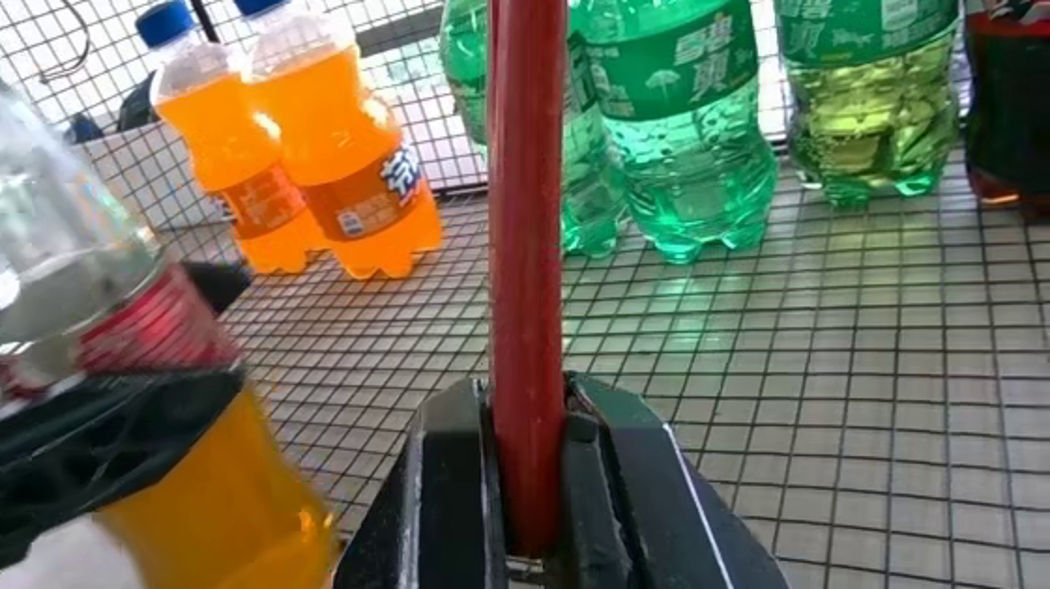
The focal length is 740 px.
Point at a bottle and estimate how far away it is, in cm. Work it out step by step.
Position in the image: (352, 165)
Edge pixels: (284, 144), (375, 97)
Size in the image = √((375 - 284)² + (144 - 97)²) = 102 px
Real size ≈ 5.1 cm
Depth = focal length · real size / size in the image = 740 · 5.1 / 102 = 37.0 cm
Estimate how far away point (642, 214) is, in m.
0.307
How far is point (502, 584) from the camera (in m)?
0.061
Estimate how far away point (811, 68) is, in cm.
26.9
